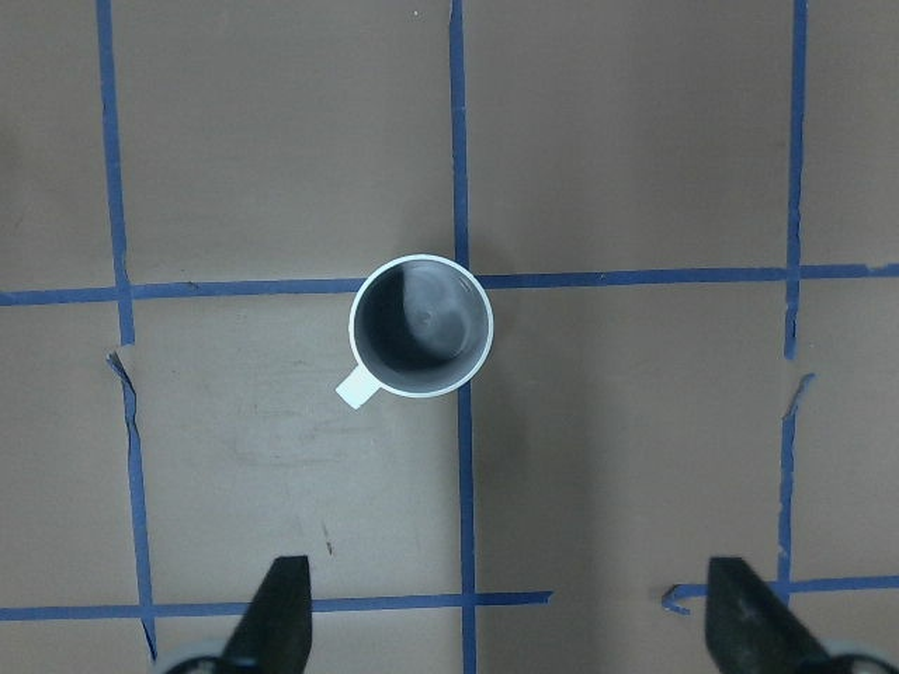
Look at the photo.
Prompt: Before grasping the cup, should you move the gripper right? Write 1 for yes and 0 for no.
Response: 0

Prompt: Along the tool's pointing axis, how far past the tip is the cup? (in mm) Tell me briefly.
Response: Still 315 mm.

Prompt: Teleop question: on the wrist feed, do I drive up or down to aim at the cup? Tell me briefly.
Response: Looks like up.

